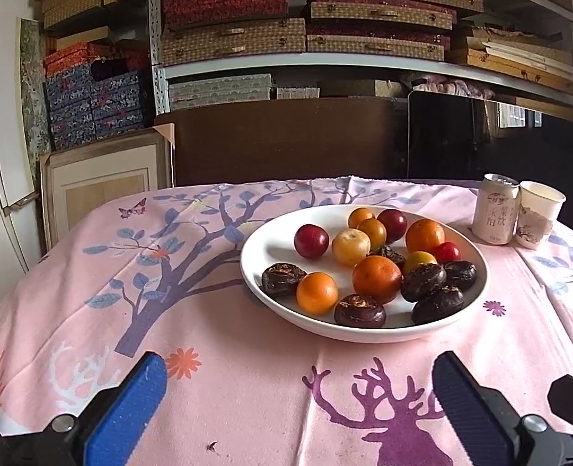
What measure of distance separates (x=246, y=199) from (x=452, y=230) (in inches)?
13.26

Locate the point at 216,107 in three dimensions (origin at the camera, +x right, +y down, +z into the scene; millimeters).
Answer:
(-263, -470, 1138)

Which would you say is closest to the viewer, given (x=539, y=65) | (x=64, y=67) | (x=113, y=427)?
(x=113, y=427)

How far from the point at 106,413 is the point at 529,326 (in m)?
0.341

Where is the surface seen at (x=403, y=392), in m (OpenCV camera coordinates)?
(0.084, 0.114, 0.205)

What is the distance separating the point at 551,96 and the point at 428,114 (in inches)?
28.58

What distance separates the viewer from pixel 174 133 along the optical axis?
3.777 feet

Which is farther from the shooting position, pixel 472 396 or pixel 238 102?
pixel 238 102

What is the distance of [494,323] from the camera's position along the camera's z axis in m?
0.256

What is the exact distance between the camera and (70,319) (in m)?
0.279

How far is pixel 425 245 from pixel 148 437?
0.326 m

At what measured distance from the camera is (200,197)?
567 mm

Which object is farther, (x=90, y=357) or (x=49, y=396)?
(x=90, y=357)

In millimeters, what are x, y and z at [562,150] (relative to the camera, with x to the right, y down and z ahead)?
(1193, -403, 1016)

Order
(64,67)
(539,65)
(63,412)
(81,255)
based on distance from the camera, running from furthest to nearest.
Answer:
(64,67) > (539,65) > (81,255) > (63,412)

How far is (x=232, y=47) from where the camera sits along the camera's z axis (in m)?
1.034

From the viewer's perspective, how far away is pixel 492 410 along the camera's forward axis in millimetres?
66

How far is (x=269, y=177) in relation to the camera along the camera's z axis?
119.4 cm

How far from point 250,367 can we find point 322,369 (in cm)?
5.5

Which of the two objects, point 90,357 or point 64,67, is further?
point 64,67

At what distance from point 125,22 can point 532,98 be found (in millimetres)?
1905

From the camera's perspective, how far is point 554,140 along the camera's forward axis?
1.013m

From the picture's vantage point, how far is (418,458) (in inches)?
6.08
